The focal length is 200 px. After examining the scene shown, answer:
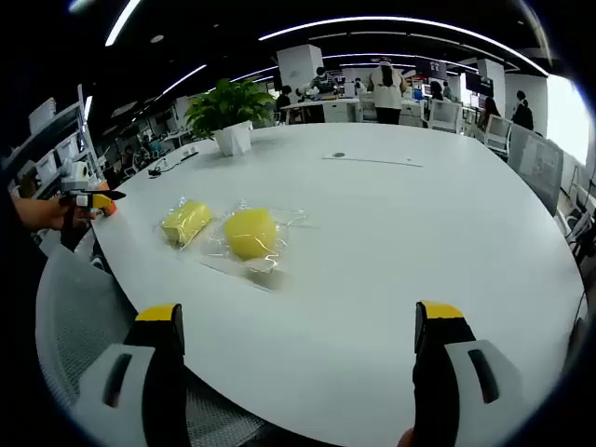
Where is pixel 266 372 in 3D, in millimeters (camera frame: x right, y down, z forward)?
(-32, 148, 146)

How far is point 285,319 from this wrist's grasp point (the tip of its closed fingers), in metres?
0.089

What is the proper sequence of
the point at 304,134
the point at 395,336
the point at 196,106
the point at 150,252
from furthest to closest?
1. the point at 304,134
2. the point at 196,106
3. the point at 150,252
4. the point at 395,336

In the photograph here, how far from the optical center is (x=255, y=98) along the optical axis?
0.651 m

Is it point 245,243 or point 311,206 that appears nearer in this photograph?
point 245,243

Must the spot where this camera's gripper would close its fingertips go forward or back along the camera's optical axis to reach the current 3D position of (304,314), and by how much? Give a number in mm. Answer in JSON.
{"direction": "forward", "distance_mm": 68}

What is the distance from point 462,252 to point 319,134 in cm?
74.6

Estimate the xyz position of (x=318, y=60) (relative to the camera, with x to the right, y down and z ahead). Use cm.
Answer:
(55.5, -481.4, 444.1)

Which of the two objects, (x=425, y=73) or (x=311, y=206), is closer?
(x=311, y=206)

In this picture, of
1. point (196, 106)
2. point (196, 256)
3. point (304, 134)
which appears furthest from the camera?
point (304, 134)

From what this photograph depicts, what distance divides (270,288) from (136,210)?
0.637 metres

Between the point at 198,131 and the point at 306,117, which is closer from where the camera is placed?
the point at 198,131

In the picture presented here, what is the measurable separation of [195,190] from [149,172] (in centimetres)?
67.2

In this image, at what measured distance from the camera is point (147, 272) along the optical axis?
276mm

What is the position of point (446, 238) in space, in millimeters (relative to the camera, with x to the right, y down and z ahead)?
(225, 29, 238)

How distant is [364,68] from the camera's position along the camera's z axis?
16.304 ft

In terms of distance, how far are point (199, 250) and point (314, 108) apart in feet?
11.745

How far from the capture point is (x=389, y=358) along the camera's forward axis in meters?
0.138

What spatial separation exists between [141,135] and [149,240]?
6.419 metres

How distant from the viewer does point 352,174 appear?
1.451 ft

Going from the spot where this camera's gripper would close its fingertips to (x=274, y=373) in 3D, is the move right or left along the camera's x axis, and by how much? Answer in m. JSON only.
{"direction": "left", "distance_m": 0.036}

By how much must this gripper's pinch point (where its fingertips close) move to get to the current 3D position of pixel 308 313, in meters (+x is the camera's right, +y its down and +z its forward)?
(-0.001, 0.047, 0.069)

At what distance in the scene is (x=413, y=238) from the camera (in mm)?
254

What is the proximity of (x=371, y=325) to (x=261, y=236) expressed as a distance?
0.176 metres

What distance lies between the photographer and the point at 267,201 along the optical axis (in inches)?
15.80

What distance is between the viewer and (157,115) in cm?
440.0

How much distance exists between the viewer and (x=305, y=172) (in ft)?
1.599
